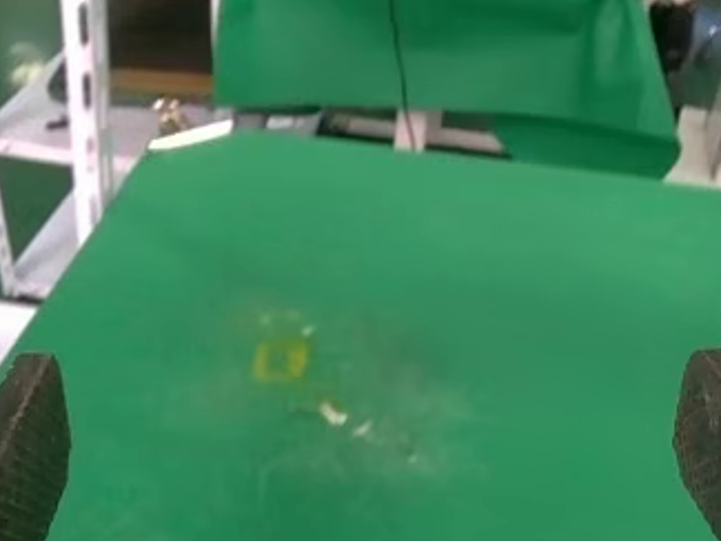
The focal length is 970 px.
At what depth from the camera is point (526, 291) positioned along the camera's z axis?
668 mm

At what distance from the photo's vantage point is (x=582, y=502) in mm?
514

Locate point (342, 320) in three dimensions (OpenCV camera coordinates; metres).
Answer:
(-0.012, 0.033, 0.622)

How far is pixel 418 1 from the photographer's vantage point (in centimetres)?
128.5

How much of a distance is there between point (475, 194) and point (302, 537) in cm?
37.5

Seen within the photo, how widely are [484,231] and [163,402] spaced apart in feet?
0.969

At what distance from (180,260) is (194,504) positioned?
0.219 metres

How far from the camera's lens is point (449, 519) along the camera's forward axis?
0.495 meters

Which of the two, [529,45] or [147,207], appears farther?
[529,45]

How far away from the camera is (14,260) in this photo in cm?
174.1

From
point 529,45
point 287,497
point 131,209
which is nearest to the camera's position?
point 287,497

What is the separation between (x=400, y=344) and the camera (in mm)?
608

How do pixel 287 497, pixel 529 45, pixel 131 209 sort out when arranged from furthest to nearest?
pixel 529 45
pixel 131 209
pixel 287 497

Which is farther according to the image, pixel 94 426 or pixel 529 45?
pixel 529 45

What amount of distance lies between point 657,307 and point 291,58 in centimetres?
80.3

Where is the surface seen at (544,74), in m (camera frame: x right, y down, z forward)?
(0.241, -0.259, 1.309)

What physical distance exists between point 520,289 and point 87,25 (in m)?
0.342

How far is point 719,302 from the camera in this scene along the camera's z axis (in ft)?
2.228

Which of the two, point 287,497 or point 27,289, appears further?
point 27,289

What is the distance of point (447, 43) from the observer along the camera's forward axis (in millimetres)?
1307

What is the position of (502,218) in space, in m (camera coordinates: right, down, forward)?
(0.107, -0.039, 0.748)

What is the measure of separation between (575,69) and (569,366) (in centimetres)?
78.1

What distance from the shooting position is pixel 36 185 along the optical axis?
6.503 ft
